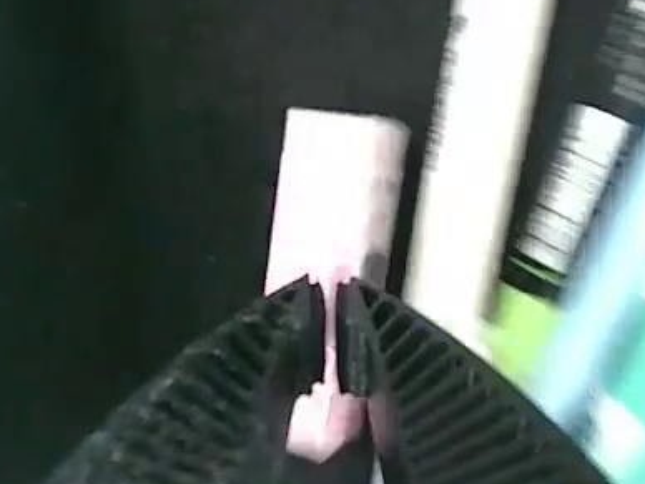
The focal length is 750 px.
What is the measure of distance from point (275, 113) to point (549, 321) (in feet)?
0.216

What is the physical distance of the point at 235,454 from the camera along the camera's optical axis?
3.75 inches

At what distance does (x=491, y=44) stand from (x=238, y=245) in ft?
0.206

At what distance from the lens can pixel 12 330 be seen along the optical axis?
0.533ft

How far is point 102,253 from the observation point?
0.157 metres

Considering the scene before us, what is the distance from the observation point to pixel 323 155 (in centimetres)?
13.7

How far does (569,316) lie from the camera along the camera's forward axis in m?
0.139

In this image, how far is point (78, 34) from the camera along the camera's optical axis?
148 mm

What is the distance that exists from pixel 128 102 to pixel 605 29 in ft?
0.303

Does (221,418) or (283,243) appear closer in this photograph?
(221,418)

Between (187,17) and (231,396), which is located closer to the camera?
(231,396)

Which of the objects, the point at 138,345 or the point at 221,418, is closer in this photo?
the point at 221,418

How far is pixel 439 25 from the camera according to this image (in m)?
0.140

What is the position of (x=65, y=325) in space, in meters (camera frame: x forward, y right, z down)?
(0.161, -0.052, 0.017)

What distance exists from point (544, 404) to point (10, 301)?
109 mm

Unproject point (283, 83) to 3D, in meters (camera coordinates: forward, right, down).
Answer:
(0.146, -0.008, -0.031)

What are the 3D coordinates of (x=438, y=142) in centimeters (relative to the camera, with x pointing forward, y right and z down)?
(14.2, 2.2, -1.9)

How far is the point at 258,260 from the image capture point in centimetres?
15.3

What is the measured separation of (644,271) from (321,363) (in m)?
0.061

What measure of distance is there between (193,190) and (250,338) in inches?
1.82

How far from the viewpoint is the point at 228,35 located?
0.145 m
